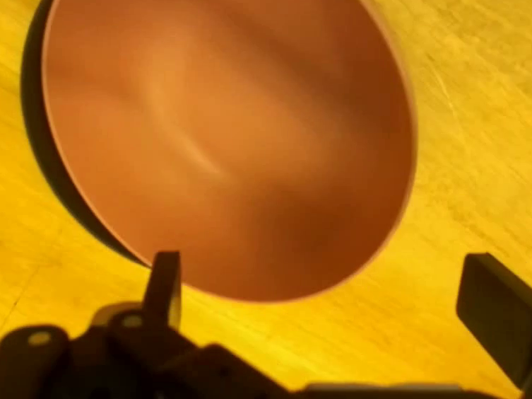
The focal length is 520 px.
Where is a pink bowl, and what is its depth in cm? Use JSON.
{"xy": [227, 121], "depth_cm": 29.7}
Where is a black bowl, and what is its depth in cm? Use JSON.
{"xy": [39, 126], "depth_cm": 25.9}
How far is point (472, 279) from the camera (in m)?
0.152
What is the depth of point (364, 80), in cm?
26.0
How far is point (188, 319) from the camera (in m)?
0.378
